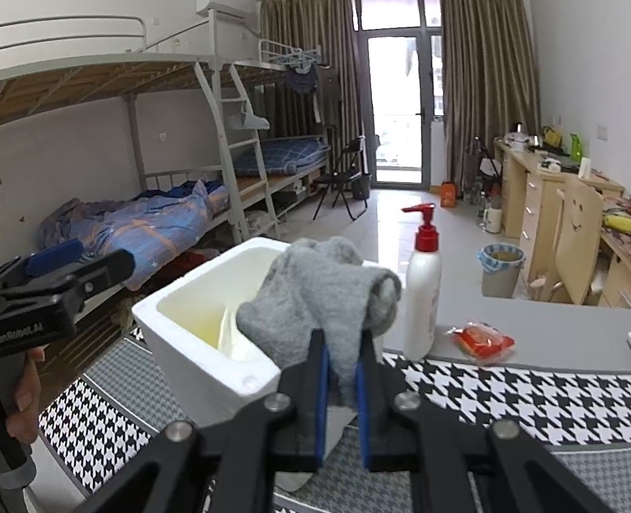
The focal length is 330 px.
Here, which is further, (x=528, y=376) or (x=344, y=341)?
(x=528, y=376)

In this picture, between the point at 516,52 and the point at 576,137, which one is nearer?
the point at 576,137

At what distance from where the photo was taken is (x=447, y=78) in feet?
9.727

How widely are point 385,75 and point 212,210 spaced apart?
9.473 feet

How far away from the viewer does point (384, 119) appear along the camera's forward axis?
3.656 meters

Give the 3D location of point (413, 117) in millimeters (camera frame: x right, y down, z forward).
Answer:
(1153, -1687, 3511)

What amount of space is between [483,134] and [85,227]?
3.777 meters

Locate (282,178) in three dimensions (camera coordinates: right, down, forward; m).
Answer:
(-0.323, -0.751, 3.044)

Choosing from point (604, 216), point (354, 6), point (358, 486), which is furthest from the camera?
point (354, 6)

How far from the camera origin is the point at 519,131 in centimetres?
260.1

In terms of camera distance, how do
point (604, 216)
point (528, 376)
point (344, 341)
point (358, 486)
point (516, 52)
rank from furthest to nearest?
point (516, 52) > point (604, 216) > point (528, 376) > point (358, 486) > point (344, 341)

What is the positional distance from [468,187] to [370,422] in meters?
3.521

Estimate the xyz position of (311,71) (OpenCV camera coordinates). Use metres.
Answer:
(-0.066, -1.747, 2.697)

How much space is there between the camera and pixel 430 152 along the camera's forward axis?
3.573 metres

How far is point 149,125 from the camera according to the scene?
2411mm

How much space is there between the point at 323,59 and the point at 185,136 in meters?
1.871

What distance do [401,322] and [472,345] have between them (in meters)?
0.121

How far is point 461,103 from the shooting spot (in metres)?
3.021

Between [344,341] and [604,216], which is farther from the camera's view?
[604,216]

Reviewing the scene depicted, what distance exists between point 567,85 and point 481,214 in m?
1.515

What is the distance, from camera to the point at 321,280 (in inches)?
5.14

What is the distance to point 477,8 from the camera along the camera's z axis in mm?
2442

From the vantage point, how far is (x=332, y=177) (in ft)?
10.183
